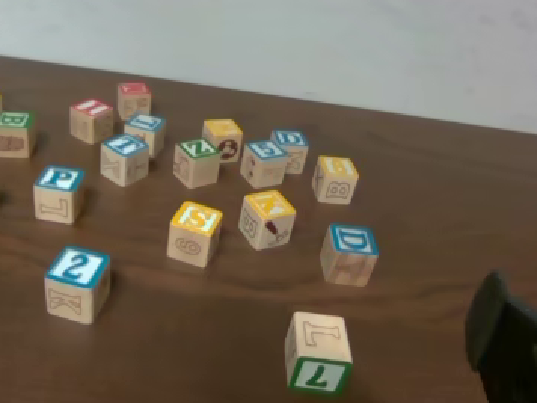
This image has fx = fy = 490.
**distance from camera to the block at [79, 272] in millimetres?**
283

**Tell me the sideways distance I'd have to cover to line up with the block at [79, 272]. (in millimetres) Use signs: + is left.**
81

